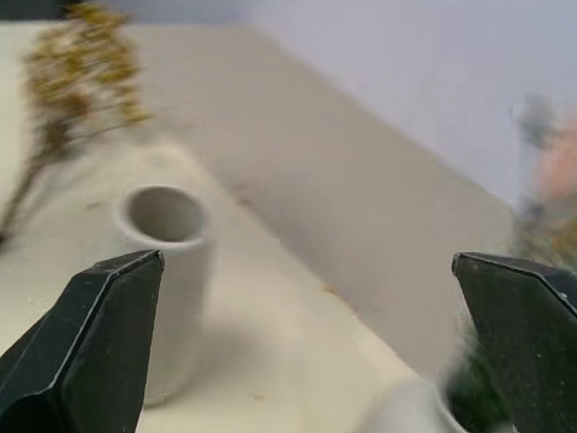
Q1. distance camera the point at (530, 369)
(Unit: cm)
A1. Approx. 8.1 centimeters.

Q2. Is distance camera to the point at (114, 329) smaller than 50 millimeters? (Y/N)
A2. N.

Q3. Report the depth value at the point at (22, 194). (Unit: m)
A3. Approx. 0.415 meters.

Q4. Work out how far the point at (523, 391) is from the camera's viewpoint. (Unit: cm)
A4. Approx. 8.3 centimeters.

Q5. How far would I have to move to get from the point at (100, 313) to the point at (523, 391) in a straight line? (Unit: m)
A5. Approx. 0.070 meters.

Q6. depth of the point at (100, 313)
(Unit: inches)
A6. Approx. 2.7 inches.

